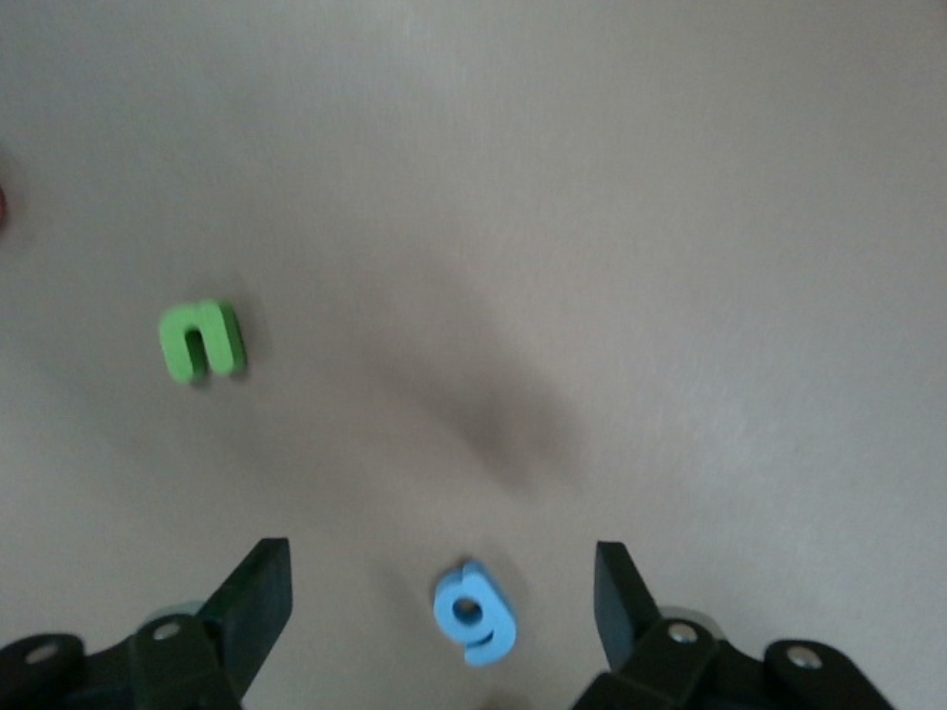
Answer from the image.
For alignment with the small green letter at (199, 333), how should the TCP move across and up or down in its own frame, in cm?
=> left by 8 / up by 7
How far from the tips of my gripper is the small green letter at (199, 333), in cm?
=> 11
